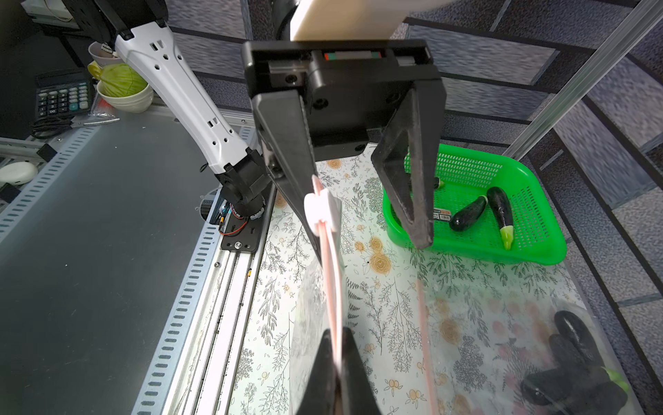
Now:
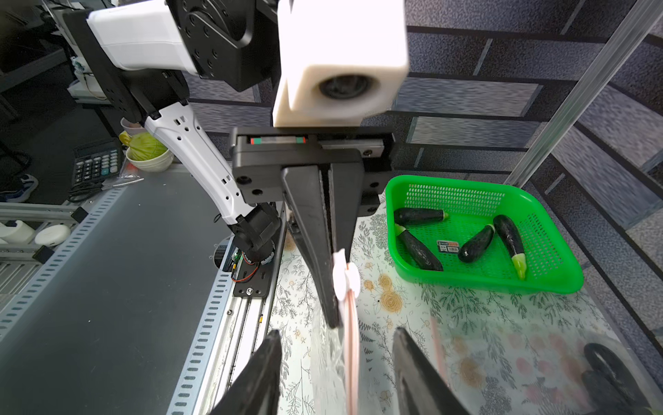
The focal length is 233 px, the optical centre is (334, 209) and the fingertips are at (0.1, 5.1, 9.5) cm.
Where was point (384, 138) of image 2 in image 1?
[416, 55]
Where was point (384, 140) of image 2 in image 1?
[416, 57]
